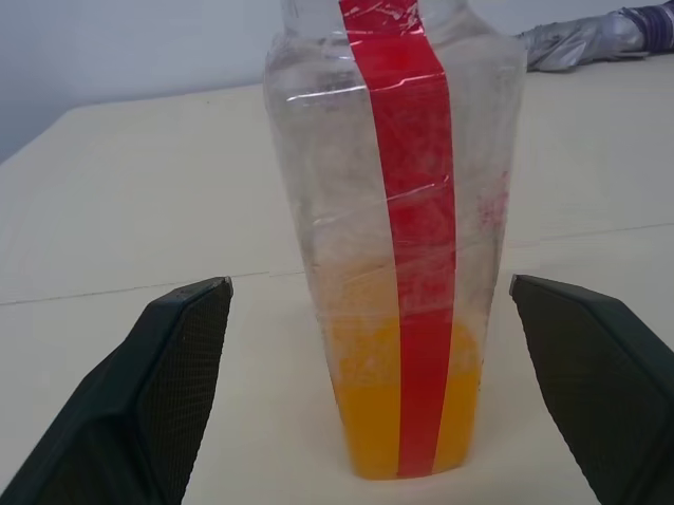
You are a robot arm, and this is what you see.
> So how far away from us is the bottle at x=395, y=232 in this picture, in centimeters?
8.8 centimeters
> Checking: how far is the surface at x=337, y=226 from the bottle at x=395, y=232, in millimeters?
12 millimeters
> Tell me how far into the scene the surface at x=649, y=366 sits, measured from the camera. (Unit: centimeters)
6.0 centimeters
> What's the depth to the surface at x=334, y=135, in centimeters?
7.9 centimeters
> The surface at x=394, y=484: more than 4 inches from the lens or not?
yes
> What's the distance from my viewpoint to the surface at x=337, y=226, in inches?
3.5 inches
